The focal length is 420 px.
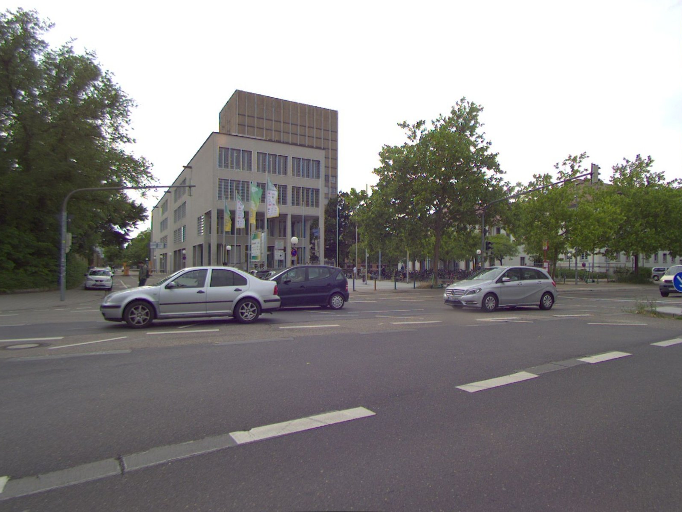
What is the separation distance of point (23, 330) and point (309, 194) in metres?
55.9

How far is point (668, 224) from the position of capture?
138 feet

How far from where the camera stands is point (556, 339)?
8.24 m

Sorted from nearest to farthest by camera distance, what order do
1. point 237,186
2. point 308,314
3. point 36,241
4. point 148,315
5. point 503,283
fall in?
1. point 148,315
2. point 308,314
3. point 503,283
4. point 36,241
5. point 237,186

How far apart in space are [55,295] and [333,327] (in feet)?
59.8

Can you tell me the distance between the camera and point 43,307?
1522cm

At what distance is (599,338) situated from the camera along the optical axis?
27.8ft

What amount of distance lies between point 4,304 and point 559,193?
36.9 meters

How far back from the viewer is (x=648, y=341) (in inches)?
330

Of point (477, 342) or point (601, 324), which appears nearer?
point (477, 342)

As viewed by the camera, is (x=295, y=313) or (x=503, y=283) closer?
(x=295, y=313)

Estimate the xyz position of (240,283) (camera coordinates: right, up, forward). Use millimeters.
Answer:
(-2567, -689, 10695)

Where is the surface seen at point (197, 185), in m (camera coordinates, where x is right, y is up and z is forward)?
(-22.07, 10.36, 64.82)

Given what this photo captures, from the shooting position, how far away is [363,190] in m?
28.7

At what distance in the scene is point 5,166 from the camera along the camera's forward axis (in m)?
25.2

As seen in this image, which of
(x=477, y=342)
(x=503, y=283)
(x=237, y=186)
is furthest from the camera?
(x=237, y=186)

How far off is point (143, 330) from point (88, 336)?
1.02 m

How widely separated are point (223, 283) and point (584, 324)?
9052mm

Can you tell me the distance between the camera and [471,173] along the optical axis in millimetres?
27088

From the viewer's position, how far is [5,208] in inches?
1152

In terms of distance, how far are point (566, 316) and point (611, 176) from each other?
38722 mm

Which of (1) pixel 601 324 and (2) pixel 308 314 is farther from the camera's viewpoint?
(2) pixel 308 314

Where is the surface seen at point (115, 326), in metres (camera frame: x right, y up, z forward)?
(-5.17, -1.55, 9.59)
